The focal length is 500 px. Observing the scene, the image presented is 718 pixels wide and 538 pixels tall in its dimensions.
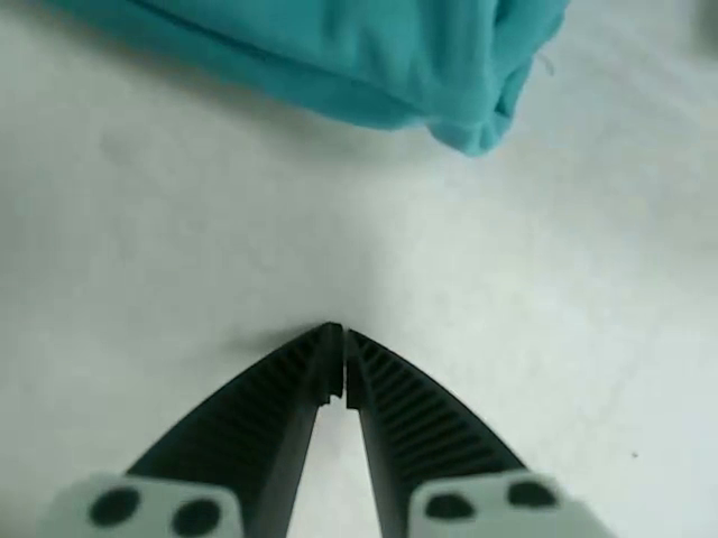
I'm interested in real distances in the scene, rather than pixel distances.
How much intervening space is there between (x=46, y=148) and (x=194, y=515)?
84mm

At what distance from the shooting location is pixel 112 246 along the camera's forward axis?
114mm

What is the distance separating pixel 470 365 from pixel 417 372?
2.3 cm

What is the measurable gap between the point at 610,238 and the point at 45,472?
151mm

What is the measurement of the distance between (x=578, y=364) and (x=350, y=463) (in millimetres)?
64

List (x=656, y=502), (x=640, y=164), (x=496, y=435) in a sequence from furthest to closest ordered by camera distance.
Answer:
1. (x=656, y=502)
2. (x=640, y=164)
3. (x=496, y=435)

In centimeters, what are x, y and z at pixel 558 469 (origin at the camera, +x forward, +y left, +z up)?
(13.6, -5.0, -5.3)

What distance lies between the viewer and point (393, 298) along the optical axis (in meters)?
0.121

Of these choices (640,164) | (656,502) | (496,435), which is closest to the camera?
(496,435)

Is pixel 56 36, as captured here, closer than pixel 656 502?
Yes

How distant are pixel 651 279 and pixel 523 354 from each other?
0.116 feet

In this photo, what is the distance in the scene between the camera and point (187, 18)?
10.0 centimetres

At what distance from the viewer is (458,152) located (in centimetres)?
11.3

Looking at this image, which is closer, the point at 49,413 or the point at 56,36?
the point at 56,36

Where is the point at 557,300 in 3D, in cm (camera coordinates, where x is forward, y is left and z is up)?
(12.3, -4.5, -0.8)

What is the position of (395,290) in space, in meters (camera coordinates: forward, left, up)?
(0.120, -0.006, -0.005)

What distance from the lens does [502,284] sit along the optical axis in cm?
12.1

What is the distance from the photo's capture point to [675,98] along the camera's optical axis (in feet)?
0.368

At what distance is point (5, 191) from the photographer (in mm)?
110

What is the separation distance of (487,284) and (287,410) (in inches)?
2.17

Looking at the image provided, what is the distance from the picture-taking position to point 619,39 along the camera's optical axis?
0.109 meters

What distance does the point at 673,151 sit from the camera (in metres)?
0.115
